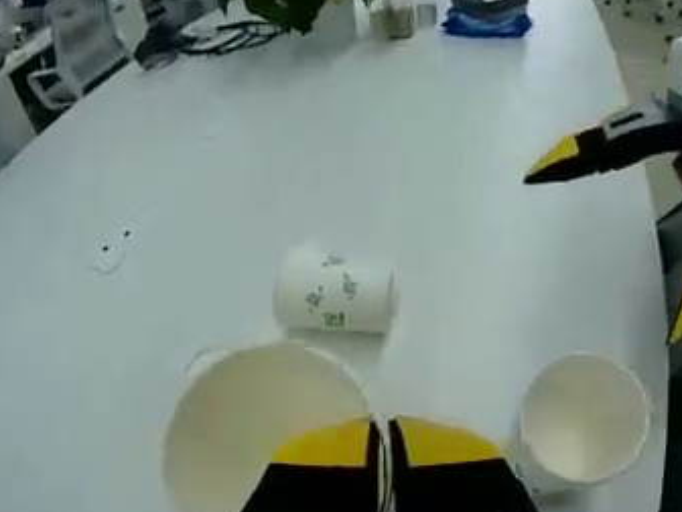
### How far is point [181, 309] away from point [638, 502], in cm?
Looks like 43cm.

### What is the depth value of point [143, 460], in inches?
That's 12in.

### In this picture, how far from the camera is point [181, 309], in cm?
The depth is 41cm.

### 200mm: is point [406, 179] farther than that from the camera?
Yes

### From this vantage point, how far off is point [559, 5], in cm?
Roughly 83cm from the viewpoint.

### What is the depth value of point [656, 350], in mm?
Close to 281mm.

